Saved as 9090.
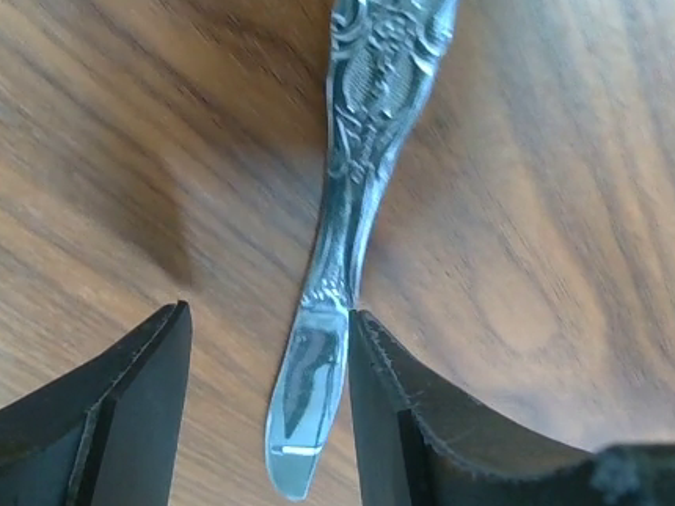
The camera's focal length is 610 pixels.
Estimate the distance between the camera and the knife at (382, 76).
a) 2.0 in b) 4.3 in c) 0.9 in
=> b
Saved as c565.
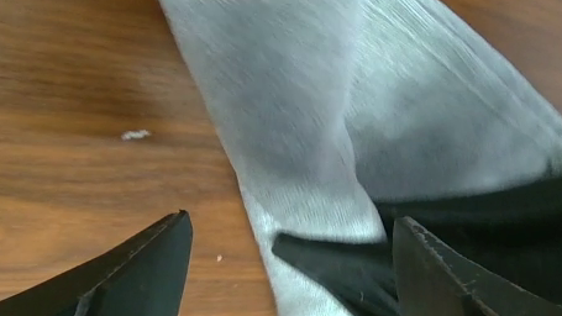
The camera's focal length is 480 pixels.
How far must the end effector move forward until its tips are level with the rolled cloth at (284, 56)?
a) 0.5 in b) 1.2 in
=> b
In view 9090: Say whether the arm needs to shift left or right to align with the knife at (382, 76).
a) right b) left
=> a
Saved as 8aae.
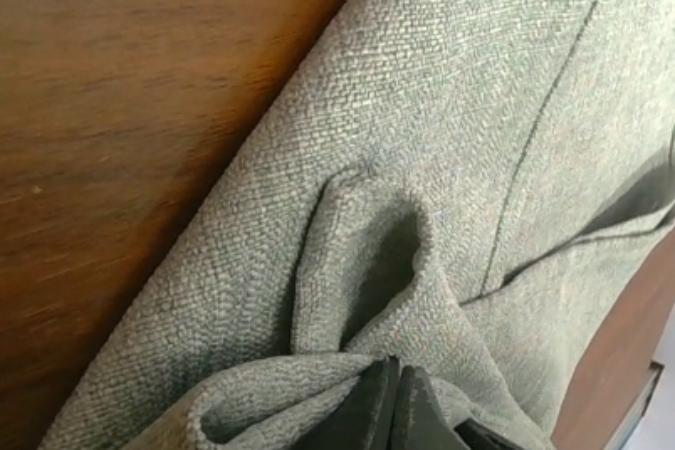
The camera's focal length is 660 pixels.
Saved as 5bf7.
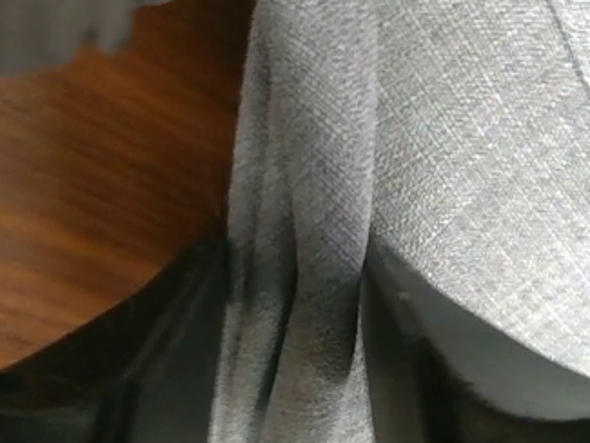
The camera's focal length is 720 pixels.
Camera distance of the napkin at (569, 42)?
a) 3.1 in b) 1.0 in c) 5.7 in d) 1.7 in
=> c
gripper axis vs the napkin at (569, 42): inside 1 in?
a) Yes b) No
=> b
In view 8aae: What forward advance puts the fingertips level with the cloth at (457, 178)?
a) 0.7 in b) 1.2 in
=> b
